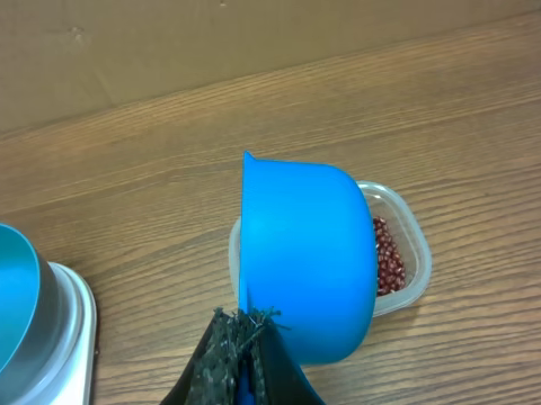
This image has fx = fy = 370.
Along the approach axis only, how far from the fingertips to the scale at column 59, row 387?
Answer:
Roughly 14.6 cm.
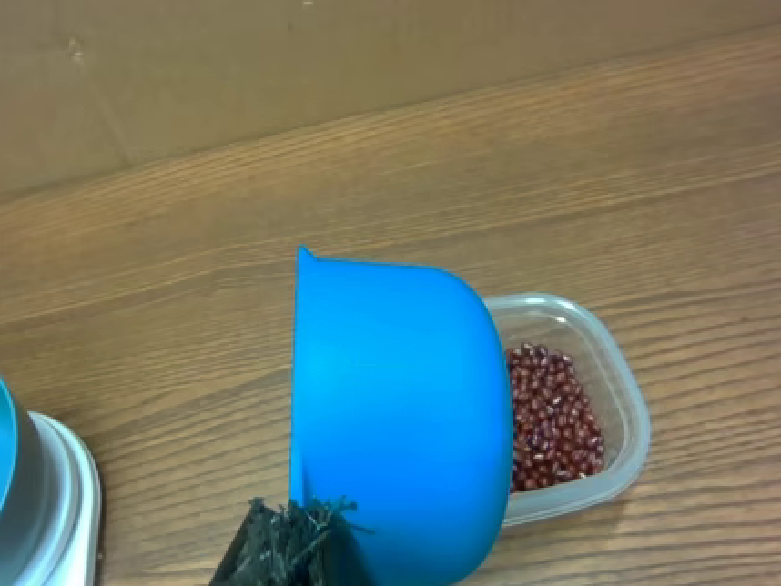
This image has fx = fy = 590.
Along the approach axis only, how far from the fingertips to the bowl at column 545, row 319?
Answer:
Roughly 22.8 cm.
